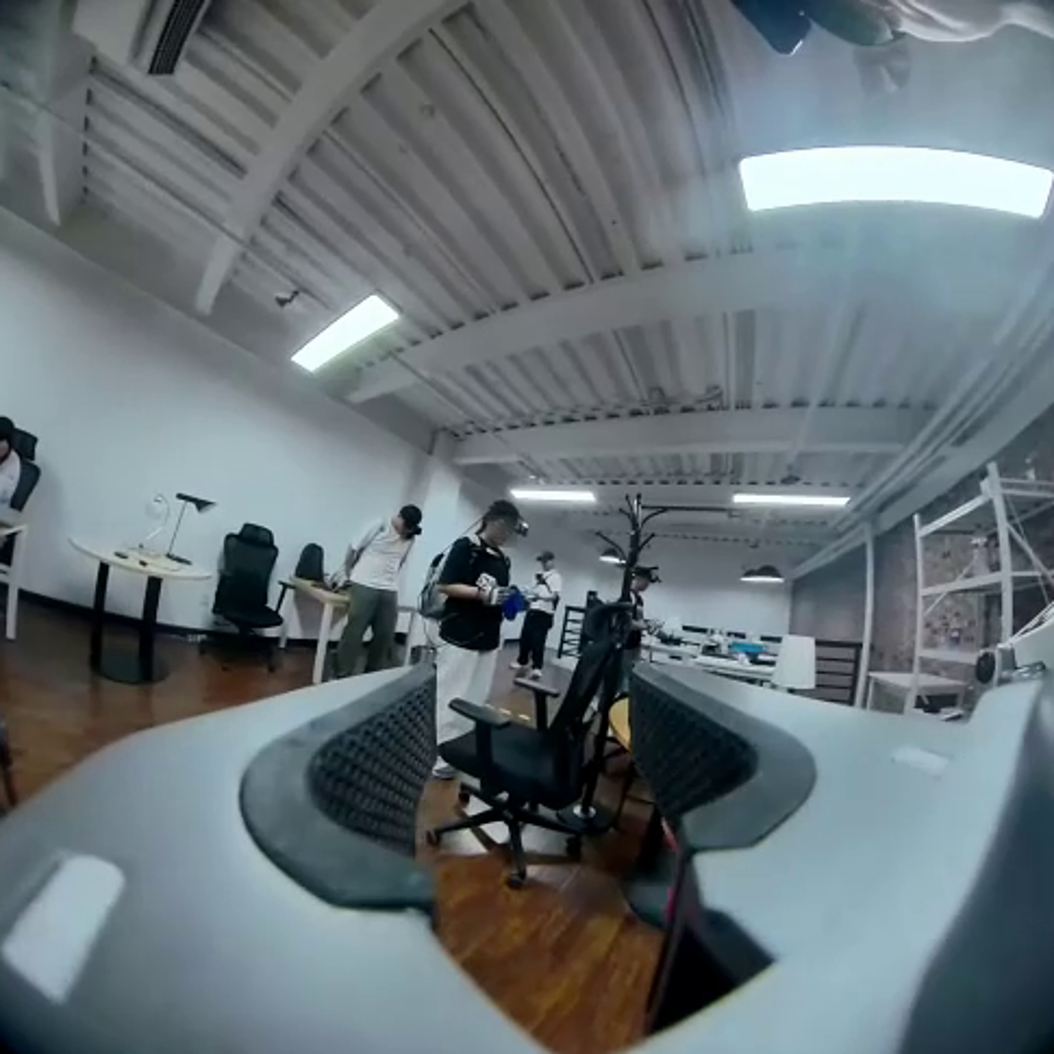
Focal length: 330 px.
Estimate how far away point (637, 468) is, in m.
4.248
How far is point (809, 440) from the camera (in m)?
2.180
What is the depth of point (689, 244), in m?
1.310
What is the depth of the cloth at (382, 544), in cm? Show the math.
True span ≈ 52.9 cm
Endpoints: (369, 586), (390, 522)
Span in pixels = √((390 - 369)² + (586 - 522)²) = 67 px
Distance = focal length · true span / span in pixels = 330 · 52.9 / 67 = 260.6 cm
